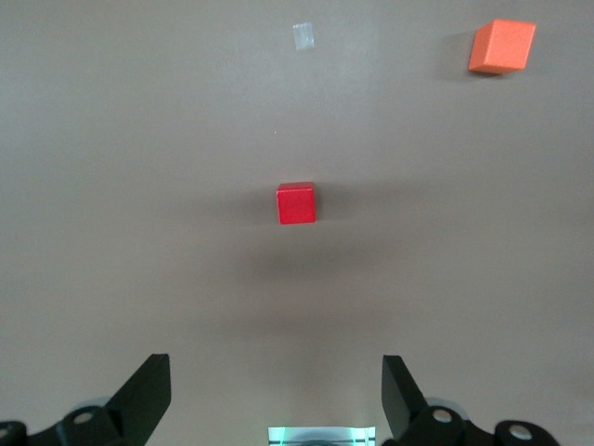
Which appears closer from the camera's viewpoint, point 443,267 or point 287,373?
point 443,267

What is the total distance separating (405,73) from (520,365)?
50.8cm

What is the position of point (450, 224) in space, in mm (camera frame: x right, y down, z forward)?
(223, -4, 532)

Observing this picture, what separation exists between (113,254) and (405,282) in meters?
0.46

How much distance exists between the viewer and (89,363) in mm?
627

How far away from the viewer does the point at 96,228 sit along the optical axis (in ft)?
1.81

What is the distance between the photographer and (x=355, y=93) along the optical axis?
1.585ft

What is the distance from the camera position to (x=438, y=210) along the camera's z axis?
0.53m

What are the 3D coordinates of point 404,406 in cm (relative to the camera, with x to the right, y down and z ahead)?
(3.4, 5.9, 11.7)

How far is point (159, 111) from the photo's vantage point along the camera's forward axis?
49.9 cm

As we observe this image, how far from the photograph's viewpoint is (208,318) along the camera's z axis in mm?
591

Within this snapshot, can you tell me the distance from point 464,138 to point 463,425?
0.47 m

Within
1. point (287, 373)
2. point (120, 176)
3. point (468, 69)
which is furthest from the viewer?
point (287, 373)

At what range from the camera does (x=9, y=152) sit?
522mm

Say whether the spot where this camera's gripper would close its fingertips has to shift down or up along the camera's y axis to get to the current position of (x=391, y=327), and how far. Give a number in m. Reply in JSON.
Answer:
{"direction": "down", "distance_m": 0.102}

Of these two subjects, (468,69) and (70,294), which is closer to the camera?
(468,69)

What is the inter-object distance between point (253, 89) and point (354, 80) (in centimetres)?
13.5

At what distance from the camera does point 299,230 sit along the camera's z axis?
0.54 m

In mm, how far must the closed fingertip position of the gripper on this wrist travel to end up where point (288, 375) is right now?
495

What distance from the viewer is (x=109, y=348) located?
0.62 m

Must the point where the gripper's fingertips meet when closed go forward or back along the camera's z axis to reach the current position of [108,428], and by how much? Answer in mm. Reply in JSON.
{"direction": "back", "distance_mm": 65}

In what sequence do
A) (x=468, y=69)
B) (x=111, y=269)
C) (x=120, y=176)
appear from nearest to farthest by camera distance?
(x=468, y=69) < (x=120, y=176) < (x=111, y=269)

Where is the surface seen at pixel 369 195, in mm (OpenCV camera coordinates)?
(102, -45, 524)

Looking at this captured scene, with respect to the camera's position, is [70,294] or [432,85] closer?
[432,85]

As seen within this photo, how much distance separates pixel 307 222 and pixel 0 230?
0.48m

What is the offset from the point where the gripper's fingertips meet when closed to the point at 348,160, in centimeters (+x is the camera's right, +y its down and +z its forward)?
(7.9, -15.6, 34.6)

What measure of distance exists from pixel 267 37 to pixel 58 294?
0.52 m
